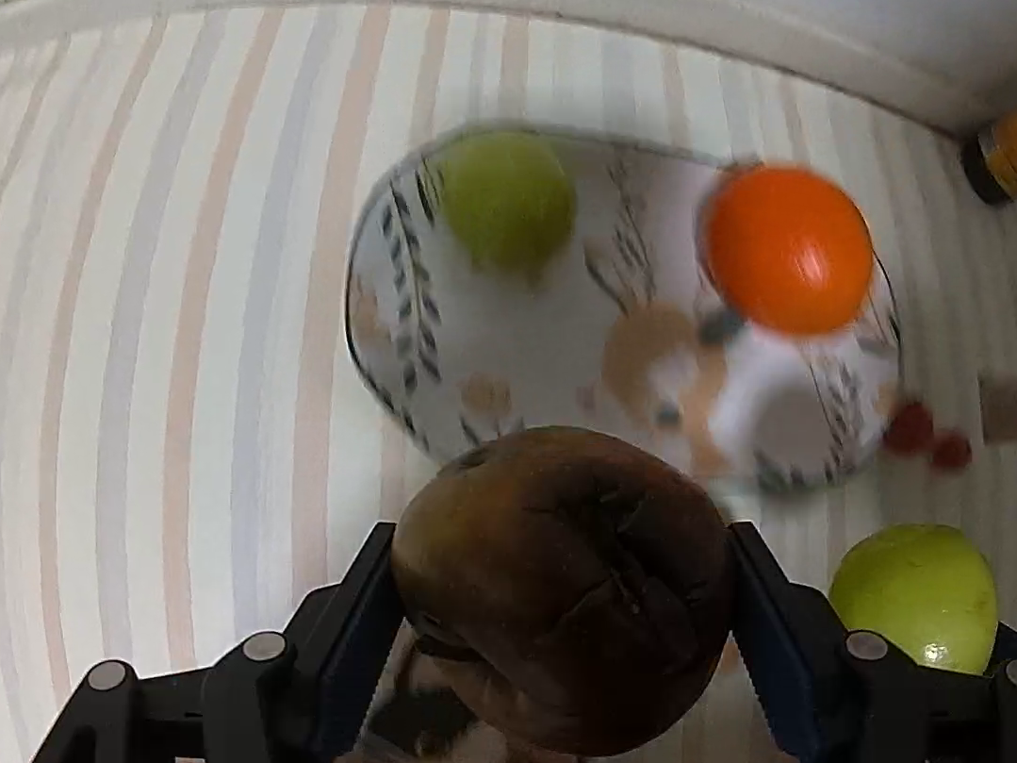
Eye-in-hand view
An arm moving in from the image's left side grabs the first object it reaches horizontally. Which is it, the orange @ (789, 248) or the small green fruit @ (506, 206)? the small green fruit
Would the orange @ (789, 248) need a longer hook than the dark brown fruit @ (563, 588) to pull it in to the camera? yes
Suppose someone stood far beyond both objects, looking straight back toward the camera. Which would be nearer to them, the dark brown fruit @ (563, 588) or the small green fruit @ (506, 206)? the small green fruit
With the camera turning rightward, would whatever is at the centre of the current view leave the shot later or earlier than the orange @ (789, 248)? earlier
